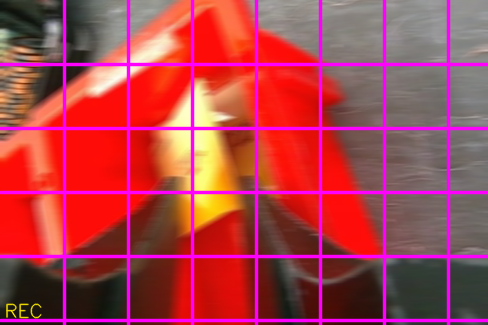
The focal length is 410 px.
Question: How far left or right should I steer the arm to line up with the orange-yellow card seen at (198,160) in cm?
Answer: left: 0.5 cm

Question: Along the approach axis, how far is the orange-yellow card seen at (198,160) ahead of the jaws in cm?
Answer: 1.9 cm

